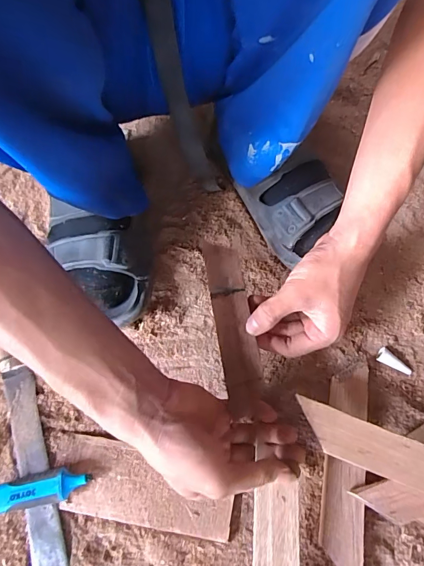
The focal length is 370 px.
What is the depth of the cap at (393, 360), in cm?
39.1
